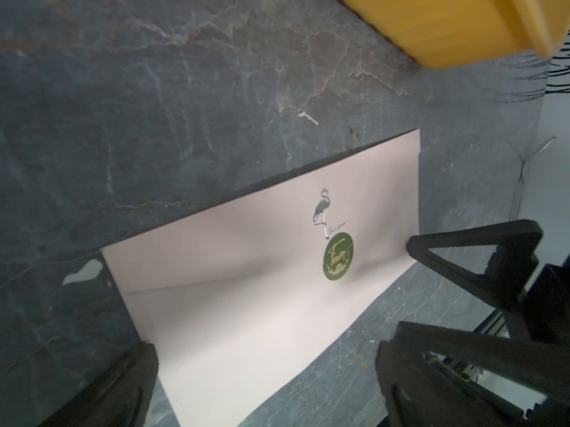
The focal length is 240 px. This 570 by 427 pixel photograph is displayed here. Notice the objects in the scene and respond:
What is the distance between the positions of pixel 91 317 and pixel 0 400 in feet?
0.099

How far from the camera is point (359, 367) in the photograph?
20.3 centimetres

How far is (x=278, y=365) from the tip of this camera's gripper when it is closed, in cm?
5.7

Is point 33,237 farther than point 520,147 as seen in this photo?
No

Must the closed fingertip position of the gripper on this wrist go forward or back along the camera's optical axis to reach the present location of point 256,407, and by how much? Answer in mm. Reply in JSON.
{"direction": "forward", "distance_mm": 40}

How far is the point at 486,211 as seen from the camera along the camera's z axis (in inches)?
13.75

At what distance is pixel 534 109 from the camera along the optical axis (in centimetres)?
41.3

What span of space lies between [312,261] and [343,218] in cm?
3.4

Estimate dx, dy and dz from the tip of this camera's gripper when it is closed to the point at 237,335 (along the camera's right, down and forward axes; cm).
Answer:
(-1.6, 0.7, 2.4)

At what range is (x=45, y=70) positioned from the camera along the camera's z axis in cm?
6.1

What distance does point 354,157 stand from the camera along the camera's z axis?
153mm

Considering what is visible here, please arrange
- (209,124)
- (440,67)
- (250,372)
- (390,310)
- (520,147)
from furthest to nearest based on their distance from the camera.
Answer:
(520,147), (390,310), (440,67), (250,372), (209,124)

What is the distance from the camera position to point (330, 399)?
7.18 inches

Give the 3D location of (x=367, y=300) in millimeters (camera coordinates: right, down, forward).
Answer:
(63, 63, 192)

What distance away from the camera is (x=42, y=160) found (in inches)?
2.51

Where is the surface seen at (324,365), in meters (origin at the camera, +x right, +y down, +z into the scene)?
(0.026, 0.100, 0.170)

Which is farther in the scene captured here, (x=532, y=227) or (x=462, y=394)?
(x=532, y=227)

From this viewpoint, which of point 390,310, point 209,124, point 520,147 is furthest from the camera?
point 520,147

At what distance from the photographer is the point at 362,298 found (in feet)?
0.612

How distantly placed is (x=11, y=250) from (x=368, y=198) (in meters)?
0.174

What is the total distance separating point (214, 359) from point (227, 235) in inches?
2.25

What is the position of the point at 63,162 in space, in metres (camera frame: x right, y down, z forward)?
(-0.067, -0.015, 0.067)

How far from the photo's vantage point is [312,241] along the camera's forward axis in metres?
0.142

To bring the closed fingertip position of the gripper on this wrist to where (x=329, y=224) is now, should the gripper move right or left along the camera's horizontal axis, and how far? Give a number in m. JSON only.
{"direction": "right", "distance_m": 0.034}

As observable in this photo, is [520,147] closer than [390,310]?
No

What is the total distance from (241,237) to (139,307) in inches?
1.90

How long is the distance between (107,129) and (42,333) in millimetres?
65
